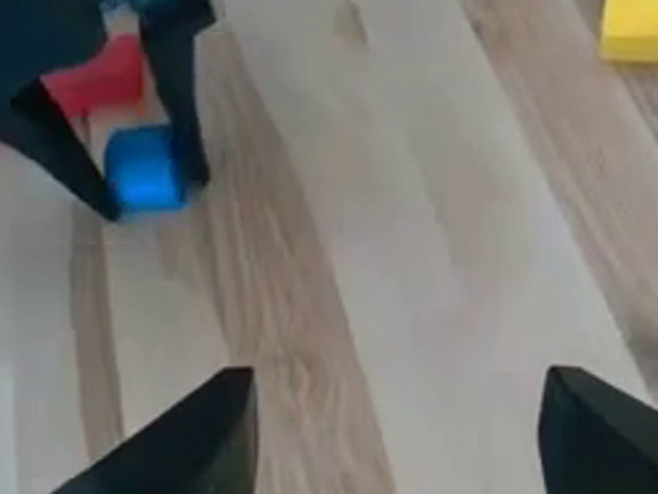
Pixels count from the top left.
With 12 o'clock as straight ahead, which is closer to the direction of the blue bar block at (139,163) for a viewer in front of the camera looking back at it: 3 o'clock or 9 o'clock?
3 o'clock
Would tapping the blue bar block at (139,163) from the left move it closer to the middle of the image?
yes
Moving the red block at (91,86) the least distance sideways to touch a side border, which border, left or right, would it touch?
left
